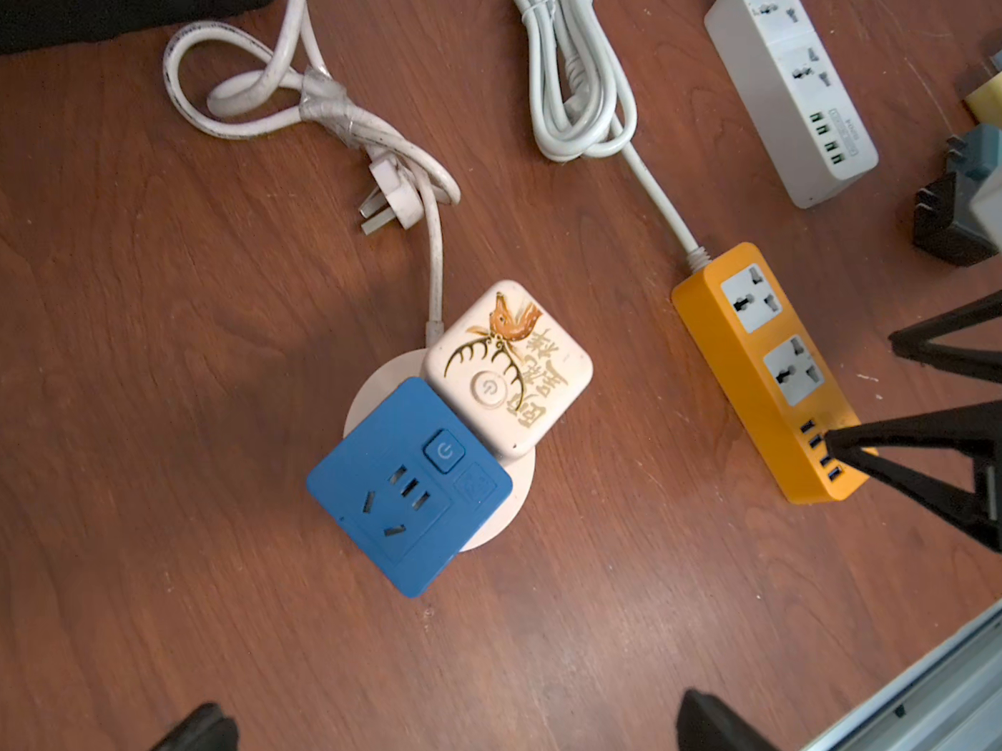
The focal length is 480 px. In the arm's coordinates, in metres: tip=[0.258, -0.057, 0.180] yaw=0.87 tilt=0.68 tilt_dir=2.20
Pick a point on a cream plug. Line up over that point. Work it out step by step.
Cream plug: pixel (509, 369)
Where the gripper would land: (405, 595)
Offset right in the picture ≈ 0.034 m
Offset up in the picture ≈ 0.093 m
Picture right, in the arm's axes = (cos(yaw), sin(yaw)) = (cos(0.87), sin(0.87)) = (0.645, 0.764)
Picture up, in the arm's axes = (-sin(yaw), cos(yaw)) = (-0.764, 0.645)
Move = offset right × picture right + offset up × picture up = 0.034 × (0.645, 0.764) + 0.093 × (-0.764, 0.645) = (-0.049, 0.086) m
Target = tip + move = (0.258, -0.057) + (-0.049, 0.086) = (0.209, 0.029) m
Length of the move = √((-0.049)² + 0.086²) = 0.099 m
Lined up before moving (within 0.02 m)? 0.099 ≥ 0.02, so no
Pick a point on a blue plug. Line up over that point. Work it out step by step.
Blue plug: pixel (409, 486)
Where the gripper would land: (405, 595)
Offset right in the picture ≈ -0.005 m
Offset up in the picture ≈ 0.048 m
Picture right, in the arm's axes = (cos(yaw), sin(yaw)) = (cos(0.87), sin(0.87)) = (0.645, 0.764)
Picture up, in the arm's axes = (-sin(yaw), cos(yaw)) = (-0.764, 0.645)
Move = offset right × picture right + offset up × picture up = -0.005 × (0.645, 0.764) + 0.048 × (-0.764, 0.645) = (-0.040, 0.027) m
Target = tip + move = (0.258, -0.057) + (-0.040, 0.027) = (0.218, -0.030) m
Length of the move = √((-0.040)² + 0.027²) = 0.048 m
Lined up before moving (within 0.02 m)? 0.048 ≥ 0.02, so no
